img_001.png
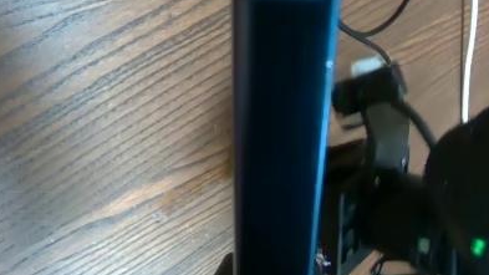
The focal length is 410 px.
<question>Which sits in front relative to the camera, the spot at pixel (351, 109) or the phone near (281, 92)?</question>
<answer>phone near (281, 92)</answer>
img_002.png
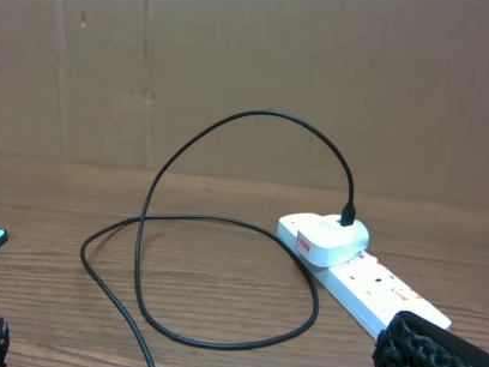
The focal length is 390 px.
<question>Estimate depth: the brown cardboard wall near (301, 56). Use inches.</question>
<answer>22.1</answer>
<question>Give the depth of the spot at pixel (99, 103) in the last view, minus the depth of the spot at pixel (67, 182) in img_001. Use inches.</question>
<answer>13.7</answer>
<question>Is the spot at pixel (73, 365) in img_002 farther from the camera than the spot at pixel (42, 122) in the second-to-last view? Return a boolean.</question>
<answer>True</answer>
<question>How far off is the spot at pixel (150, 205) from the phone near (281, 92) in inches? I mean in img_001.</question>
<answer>10.3</answer>
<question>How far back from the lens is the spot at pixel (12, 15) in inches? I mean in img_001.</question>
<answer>8.7</answer>
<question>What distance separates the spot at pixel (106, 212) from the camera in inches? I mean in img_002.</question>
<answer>19.7</answer>
